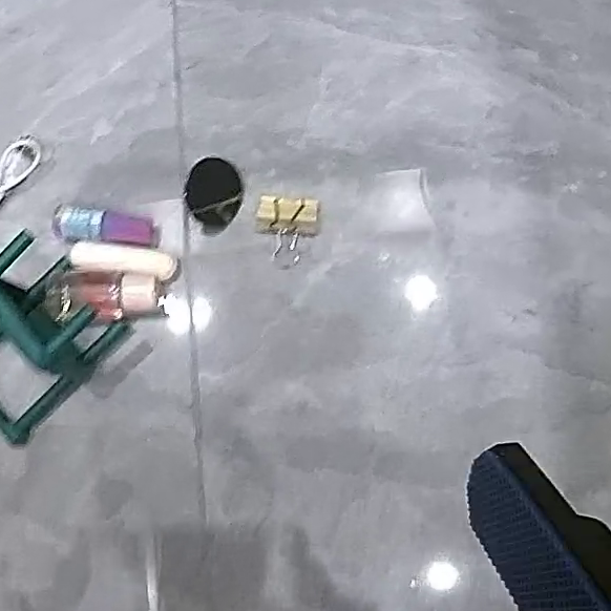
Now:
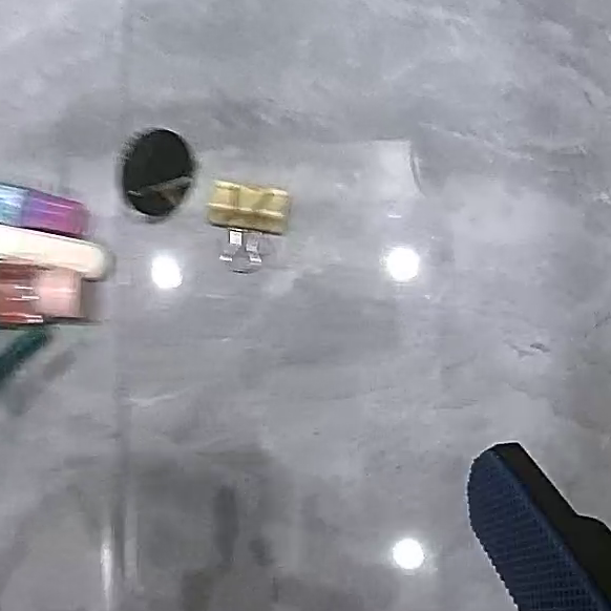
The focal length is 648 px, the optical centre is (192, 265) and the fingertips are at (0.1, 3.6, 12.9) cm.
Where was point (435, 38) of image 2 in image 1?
[427, 70]
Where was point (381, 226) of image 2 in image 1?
[393, 224]
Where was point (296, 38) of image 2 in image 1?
[316, 78]
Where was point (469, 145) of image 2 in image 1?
[459, 155]
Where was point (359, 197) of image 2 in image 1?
[375, 203]
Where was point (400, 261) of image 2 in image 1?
[410, 251]
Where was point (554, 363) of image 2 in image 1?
[542, 324]
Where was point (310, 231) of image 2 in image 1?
[337, 232]
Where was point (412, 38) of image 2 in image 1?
[409, 72]
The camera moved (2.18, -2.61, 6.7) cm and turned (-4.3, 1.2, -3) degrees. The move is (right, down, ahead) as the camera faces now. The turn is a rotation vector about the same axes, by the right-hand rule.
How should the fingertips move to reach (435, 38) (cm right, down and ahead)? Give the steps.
In image 1: (427, 70)
Lens distortion: too large to triangulate
Estimated depth ≈ 29.9 cm
Right of the camera ≈ 12.3 cm
Down from the camera ≈ -11.6 cm
Offset = (right, down, depth) - fingertips = (12.3, -11.6, 29.9) - (0.1, 3.6, 12.9) = (12.2, -15.2, 17.0) cm
Is that point where the fingertips would close? no
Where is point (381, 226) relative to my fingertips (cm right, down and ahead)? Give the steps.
In image 1: (393, 224)
Lens distortion: small
With the camera's turn undone = (393, 224) rotated by (4.3, -1.2, 3) degrees = (383, 186)
Shift in y = 186 - 226 = -40 px
Pixels from centre = 186 - 265 = -79 px
Depth = (focal length * move down - pixels from centre * move ahead) / shift = (648 * (-2.61) - (-79) * 6.7) / (-40) = (-1691.28 - (-529.3)) / (-40) = -1161.98 / (-40) = 29.0 cm
Right of the camera ≈ 8.7 cm
Down from the camera ≈ -1.8 cm
Offset = (right, down, depth) - fingertips = (8.7, -1.8, 29.0) - (0.1, 3.6, 12.9) = (8.6, -5.4, 16.1) cm
Is that point where the fingertips would close? no
